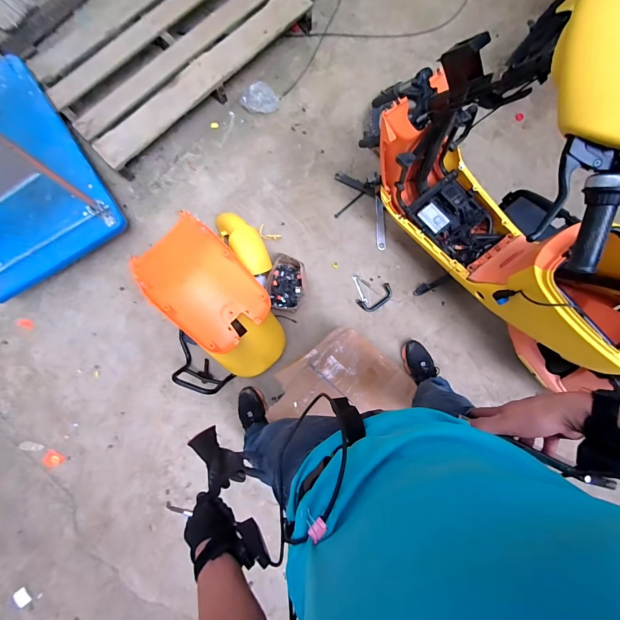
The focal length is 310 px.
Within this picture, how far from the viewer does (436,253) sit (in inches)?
43.48

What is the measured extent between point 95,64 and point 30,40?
32.5 cm

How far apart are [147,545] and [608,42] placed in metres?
1.775

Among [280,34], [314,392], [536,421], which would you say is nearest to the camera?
[536,421]

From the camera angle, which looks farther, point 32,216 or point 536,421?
point 32,216

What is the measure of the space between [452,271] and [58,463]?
1662 millimetres

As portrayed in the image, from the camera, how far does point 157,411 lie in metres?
1.242

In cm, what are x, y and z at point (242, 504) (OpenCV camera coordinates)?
(-25.9, 75.0, 120.3)

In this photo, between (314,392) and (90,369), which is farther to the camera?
(90,369)

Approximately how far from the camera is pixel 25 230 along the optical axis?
1.155 m

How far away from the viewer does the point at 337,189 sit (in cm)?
135.3

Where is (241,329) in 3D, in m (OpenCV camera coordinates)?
(-0.250, 0.071, 1.135)

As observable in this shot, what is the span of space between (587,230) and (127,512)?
1.590 metres

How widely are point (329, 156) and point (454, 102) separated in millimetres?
710

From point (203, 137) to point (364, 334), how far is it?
3.694ft

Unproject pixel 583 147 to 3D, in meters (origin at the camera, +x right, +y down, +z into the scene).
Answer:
(0.375, -0.223, 0.421)

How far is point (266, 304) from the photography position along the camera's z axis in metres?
1.026

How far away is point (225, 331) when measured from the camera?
3.382ft

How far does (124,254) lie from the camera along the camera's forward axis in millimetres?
1305

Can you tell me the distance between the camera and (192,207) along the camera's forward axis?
132.1 cm

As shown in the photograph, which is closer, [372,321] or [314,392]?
[314,392]

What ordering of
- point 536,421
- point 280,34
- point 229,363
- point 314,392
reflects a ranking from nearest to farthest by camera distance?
point 536,421, point 314,392, point 229,363, point 280,34

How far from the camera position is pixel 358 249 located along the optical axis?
1.322 m
